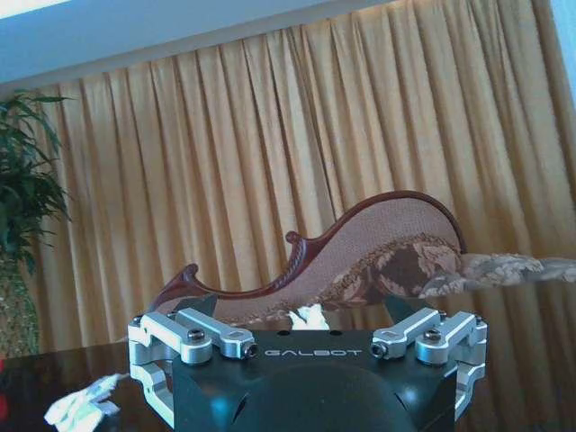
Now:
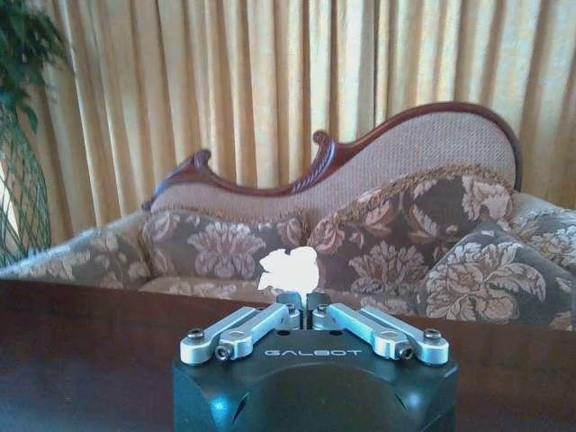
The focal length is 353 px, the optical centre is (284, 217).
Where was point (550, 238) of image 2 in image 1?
[491, 275]
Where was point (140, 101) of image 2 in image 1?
[128, 235]
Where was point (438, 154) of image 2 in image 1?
[391, 232]
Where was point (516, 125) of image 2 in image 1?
[448, 204]
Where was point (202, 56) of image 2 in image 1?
[182, 190]
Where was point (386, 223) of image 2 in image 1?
[361, 295]
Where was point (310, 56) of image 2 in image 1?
[272, 178]
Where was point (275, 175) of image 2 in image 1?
[257, 280]
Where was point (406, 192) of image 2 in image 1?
[371, 265]
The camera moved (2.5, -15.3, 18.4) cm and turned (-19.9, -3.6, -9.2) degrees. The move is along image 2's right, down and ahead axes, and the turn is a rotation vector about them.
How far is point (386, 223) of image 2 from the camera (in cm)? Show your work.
Match in image 1: (361, 295)
Lens distortion: small
Without the rotation = (361, 295) rotated by (19.9, 3.6, 9.2) degrees = (379, 185)
Parallax in y = 185 − 223 = -38 px
Pixels from centre = 185 − 217 = -32 px
Depth = (focal length × move down − pixels from centre × move ahead) / parallax = (353 × (-15.3) − (-32) × 18.4) / (-38) = (-5400.9 − (-588.8)) / (-38) = -4812.1 / (-38) = 126.6 cm
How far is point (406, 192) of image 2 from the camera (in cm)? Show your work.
Match in image 1: (371, 265)
Lens distortion: small
Without the rotation = (371, 265) rotated by (19.9, 3.6, 9.2) degrees = (397, 157)
Parallax in y = 157 − 192 = -35 px
Pixels from centre = 157 − 217 = -60 px
Depth = (focal length × move down − pixels from centre × move ahead) / parallax = (353 × (-15.3) − (-60) × 18.4) / (-35) = (-5400.9 − (-1104)) / (-35) = -4296.9 / (-35) = 122.8 cm
